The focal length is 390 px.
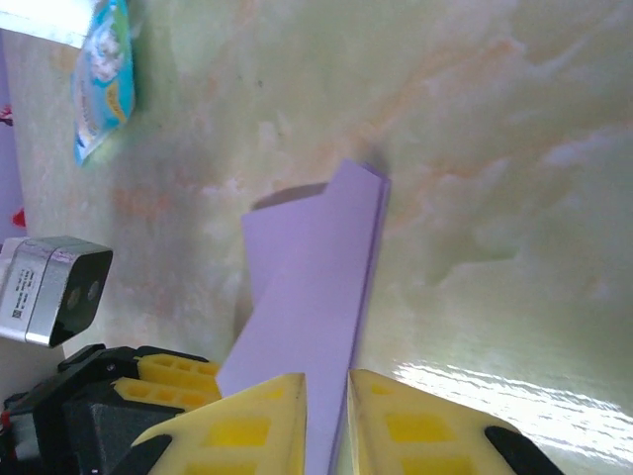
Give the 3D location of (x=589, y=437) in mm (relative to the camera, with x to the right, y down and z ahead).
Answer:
(73, 53, 102)

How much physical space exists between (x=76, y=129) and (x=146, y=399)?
0.27 m

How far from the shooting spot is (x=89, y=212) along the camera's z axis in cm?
37.1

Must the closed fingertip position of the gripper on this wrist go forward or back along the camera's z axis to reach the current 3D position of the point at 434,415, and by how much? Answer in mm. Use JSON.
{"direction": "back", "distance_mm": 23}

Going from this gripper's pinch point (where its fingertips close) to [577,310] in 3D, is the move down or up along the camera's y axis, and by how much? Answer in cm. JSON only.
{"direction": "up", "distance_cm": 1.7}

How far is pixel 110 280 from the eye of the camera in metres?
0.35

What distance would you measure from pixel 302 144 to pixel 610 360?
128 millimetres

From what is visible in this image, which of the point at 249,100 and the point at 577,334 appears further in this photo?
the point at 249,100

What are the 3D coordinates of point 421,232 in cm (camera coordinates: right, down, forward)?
(3.5, -0.2, 13.1)

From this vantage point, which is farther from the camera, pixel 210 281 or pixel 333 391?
pixel 210 281

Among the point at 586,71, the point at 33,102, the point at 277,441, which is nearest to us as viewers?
the point at 277,441

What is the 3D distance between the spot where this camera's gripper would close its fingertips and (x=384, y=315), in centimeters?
5.7

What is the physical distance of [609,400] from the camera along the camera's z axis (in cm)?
9.8

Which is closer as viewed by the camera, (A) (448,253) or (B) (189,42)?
(A) (448,253)

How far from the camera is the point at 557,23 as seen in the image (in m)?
0.10

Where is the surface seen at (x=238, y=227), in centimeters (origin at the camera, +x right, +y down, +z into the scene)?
(-4.2, -0.6, 20.2)

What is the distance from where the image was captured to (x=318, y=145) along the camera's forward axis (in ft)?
0.52

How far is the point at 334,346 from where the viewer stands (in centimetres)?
15.5

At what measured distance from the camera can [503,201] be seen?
0.365ft

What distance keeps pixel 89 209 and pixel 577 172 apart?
39.7cm

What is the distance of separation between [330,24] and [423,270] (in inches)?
3.94

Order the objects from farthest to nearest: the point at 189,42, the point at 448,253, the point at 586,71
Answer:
the point at 189,42 → the point at 448,253 → the point at 586,71

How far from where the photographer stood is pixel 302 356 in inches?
6.22

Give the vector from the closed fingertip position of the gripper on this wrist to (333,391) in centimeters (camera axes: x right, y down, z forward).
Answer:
(0.4, 2.7, 6.6)

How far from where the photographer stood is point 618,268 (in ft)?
0.31

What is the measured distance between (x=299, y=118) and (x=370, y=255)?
6.7 centimetres

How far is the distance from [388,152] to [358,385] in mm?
84
